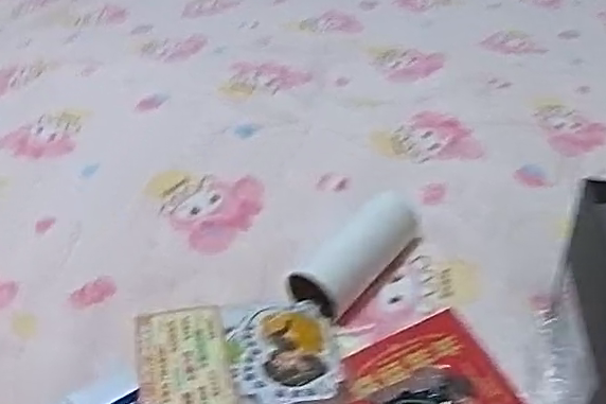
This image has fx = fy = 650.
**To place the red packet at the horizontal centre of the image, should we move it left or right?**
Left.

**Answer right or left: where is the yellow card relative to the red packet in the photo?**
Left.

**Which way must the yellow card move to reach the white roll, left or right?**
Right.

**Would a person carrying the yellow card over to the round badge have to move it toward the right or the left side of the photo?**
Right.

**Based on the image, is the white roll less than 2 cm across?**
No.

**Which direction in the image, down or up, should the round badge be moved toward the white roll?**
Up.

